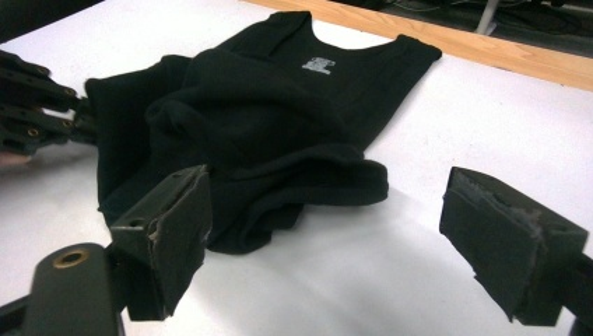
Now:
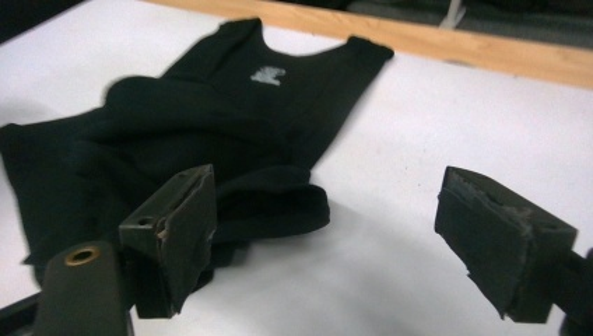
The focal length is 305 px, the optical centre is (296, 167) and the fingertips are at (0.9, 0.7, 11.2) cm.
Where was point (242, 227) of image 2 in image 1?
[310, 193]
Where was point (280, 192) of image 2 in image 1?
[345, 164]
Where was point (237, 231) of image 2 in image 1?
[305, 197]
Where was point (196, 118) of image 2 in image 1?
[272, 91]
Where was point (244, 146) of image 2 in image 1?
[309, 122]
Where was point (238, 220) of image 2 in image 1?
[307, 187]
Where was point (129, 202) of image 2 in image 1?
[211, 158]
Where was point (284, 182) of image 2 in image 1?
[347, 157]
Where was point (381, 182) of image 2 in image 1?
[429, 170]
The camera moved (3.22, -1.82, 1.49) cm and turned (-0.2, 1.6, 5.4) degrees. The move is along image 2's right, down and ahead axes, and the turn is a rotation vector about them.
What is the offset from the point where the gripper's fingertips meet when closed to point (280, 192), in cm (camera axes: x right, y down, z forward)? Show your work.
Same point in image 1: (345, 164)
Lens distortion: small
Corrected for the turn = (345, 164) rotated by (0.2, -1.6, -5.4) degrees = (336, 159)
Disparity in x = 336 - 280 = 56 px
Pixels from centre = 336 - 296 = 40 px
Depth = (focal length * move right - pixels from centre * move ahead) / disparity = (305 * 3.22 - 40 * 1.49) / 56 = (982.1 - 59.6) / 56 = 922.5 / 56 = 16.5 cm
Right of the camera = (x - centre x) * depth / focal length = (280 - 296) * 16.5 / 305 = -0.9 cm
Down from the camera = (y - centre y) * depth / focal length = (192 - 167) * 16.5 / 305 = 1.4 cm
Offset = (right, down, depth) - fingertips = (-0.9, 1.4, 16.5) - (0.9, 0.7, 11.2) = (-1.8, 0.7, 5.3) cm
Between the fingers? no
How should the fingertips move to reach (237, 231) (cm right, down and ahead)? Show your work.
Same point in image 1: (305, 197)
Lens distortion: small
Corrected for the turn = (305, 197) rotated by (0.2, -1.6, -5.4) degrees = (299, 195)
Disparity in x = 299 - 237 = 62 px
Pixels from centre = 299 - 296 = 3 px
Depth = (focal length * move right - pixels from centre * move ahead) / disparity = (305 * 3.22 - 3 * 1.49) / 62 = (982.1 - 4.47) / 62 = 977.63 / 62 = 15.8 cm
Right of the camera = (x - centre x) * depth / focal length = (237 - 296) * 15.8 / 305 = -3.1 cm
Down from the camera = (y - centre y) * depth / focal length = (231 - 167) * 15.8 / 305 = 3.3 cm
Offset = (right, down, depth) - fingertips = (-3.1, 3.3, 15.8) - (0.9, 0.7, 11.2) = (-4.0, 2.6, 4.6) cm
Between the fingers? no
